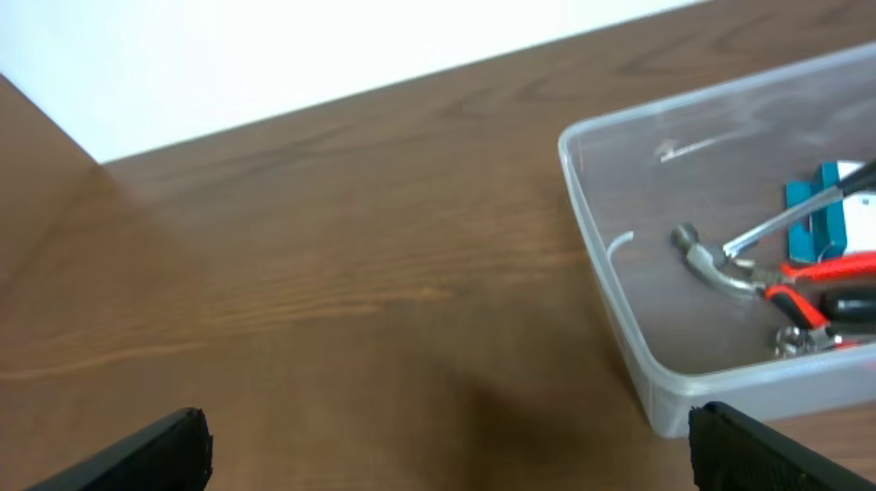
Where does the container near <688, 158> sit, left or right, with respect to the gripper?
It's right for the container near <688, 158>.
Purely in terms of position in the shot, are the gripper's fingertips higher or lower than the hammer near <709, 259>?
In the shot, the gripper's fingertips appear lower than the hammer near <709, 259>.
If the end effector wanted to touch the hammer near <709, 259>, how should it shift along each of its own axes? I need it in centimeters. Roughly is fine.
Move the gripper 16 cm right, 6 cm down and 21 cm forward.
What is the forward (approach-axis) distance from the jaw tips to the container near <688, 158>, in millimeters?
259 mm along the approach axis.
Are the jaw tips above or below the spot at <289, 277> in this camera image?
The jaw tips appear below the spot at <289, 277> in the camera image.
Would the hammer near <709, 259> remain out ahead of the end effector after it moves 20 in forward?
no
